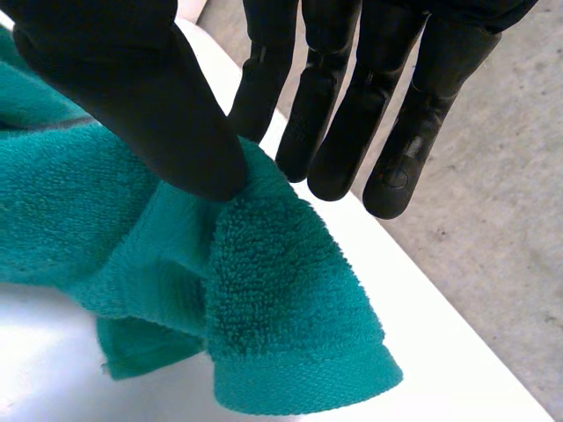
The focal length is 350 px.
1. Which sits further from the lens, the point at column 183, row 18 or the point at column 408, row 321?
Farther: the point at column 183, row 18
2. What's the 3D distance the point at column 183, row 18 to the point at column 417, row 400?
Approximately 92.5 centimetres.
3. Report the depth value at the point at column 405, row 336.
50.8 centimetres.
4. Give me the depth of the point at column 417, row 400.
Its depth is about 43.8 centimetres.
